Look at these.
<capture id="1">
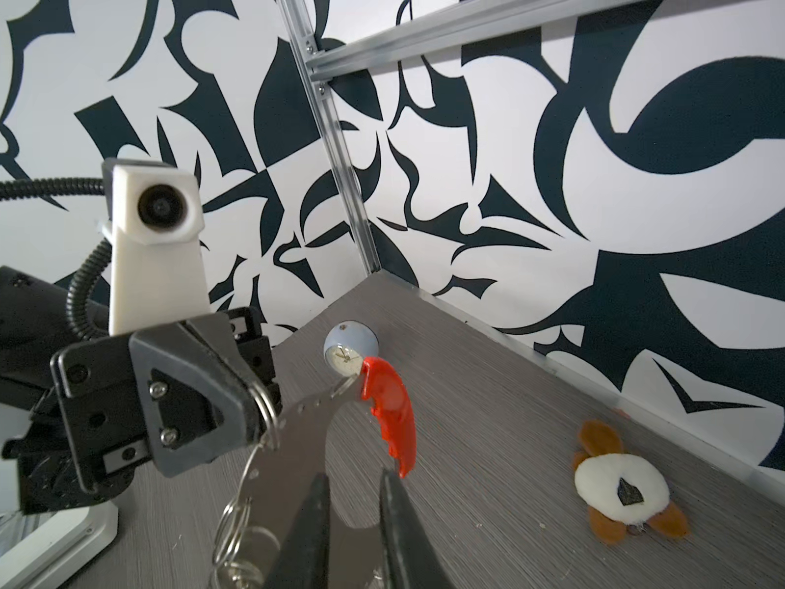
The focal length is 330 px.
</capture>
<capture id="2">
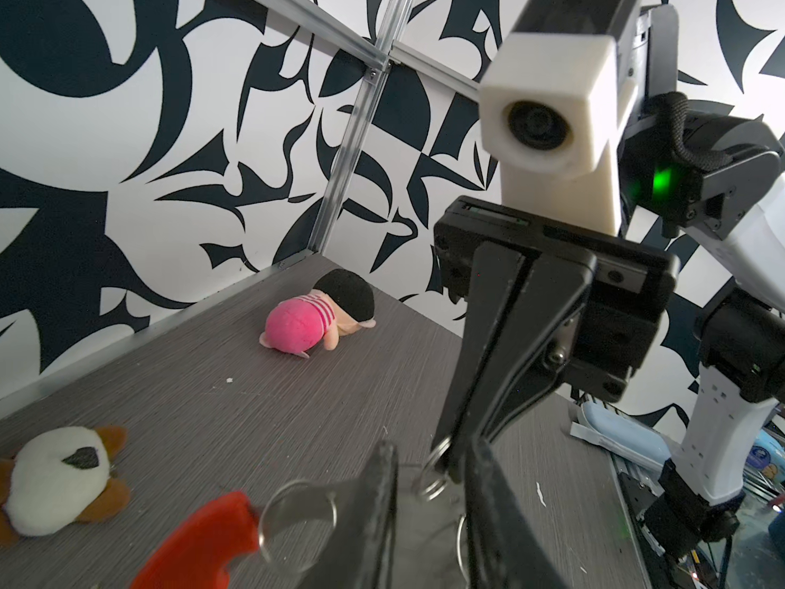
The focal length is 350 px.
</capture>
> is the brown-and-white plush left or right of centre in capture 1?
Right
